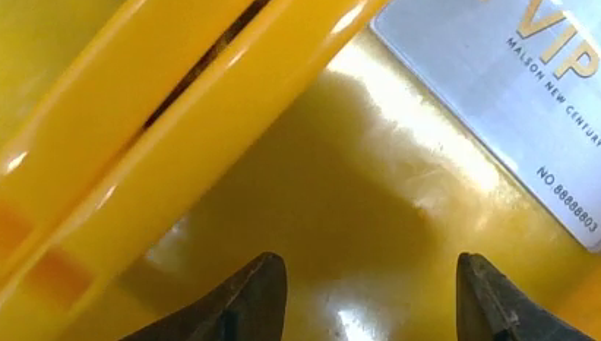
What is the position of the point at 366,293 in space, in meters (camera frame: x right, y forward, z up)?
(0.017, 0.164, -0.032)

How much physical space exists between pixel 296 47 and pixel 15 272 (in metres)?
0.053

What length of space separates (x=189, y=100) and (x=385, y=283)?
0.287ft

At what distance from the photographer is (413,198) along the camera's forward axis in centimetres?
15.9

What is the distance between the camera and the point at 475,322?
4.16 inches

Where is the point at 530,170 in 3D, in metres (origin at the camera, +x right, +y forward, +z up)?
(0.059, 0.158, 0.000)

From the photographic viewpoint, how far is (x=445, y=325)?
166 millimetres

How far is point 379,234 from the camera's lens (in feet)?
0.527

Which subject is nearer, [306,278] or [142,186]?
[142,186]

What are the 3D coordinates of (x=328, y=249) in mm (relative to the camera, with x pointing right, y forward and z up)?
(7, 161, -20)

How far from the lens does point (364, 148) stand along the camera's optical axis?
0.156m

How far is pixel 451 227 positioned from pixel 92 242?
93 millimetres

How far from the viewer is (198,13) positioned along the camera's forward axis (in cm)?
9.3

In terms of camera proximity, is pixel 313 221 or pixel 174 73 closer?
pixel 174 73

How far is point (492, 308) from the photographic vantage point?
0.327ft

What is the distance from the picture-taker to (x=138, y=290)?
0.154 meters

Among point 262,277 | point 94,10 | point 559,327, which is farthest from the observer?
point 94,10

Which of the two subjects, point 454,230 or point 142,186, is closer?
point 142,186

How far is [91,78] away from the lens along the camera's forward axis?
9.4 cm

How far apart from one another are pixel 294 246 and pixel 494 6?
0.077 metres

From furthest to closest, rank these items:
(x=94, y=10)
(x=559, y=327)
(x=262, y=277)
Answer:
(x=94, y=10) → (x=262, y=277) → (x=559, y=327)

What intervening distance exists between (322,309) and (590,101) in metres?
0.087

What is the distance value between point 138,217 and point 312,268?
0.233 ft
